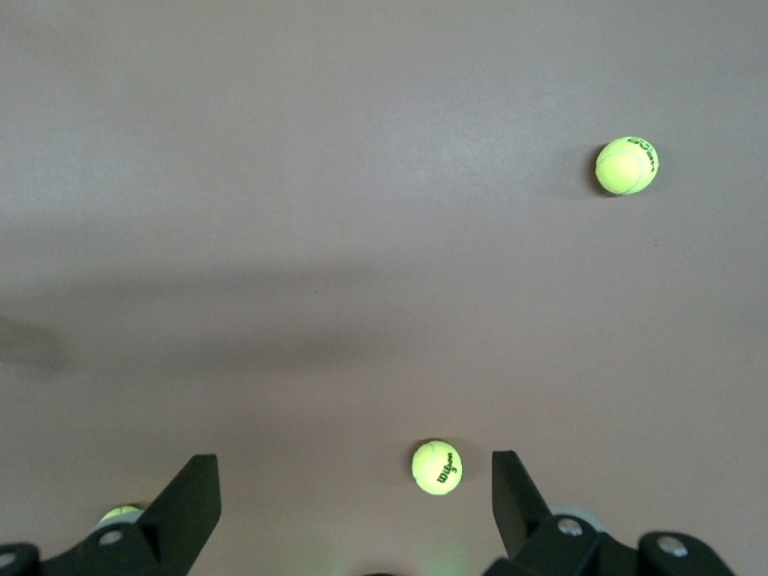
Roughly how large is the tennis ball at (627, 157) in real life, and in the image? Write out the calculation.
Real size: about 6.7 cm
Opposite edges: (627, 137), (627, 195)
Size in pixels = 195 - 137 = 58 px
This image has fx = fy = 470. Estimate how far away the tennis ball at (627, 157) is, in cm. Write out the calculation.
Distance = focal length * real size / size in pixels = 470 * 6.7 / 58 = 54.3 cm
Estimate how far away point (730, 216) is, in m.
0.592
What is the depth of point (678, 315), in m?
0.620
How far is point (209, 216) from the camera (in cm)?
60.7
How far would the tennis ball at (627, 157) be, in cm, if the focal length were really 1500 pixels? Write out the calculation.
Distance = focal length * real size / size in pixels = 1500 * 6.7 / 58 = 173.3 cm
